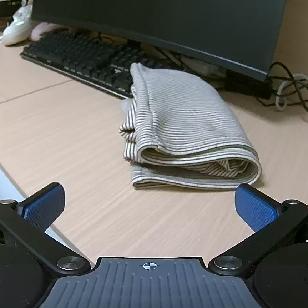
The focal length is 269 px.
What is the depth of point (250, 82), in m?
0.580
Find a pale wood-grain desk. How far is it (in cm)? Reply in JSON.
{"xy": [84, 142], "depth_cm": 37.8}
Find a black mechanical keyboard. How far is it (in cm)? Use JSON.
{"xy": [84, 60], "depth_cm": 57.7}
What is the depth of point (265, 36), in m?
0.392
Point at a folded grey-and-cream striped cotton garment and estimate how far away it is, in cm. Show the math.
Location: (184, 128)
Edges: (120, 125), (243, 128)
Apparent span = √((243 − 120)² + (128 − 125)²) = 123 px
Actual span ≈ 15.7 cm
Depth = focal length × actual span ÷ apparent span = 269 × 15.7 ÷ 123 = 34.3 cm
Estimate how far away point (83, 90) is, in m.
0.524
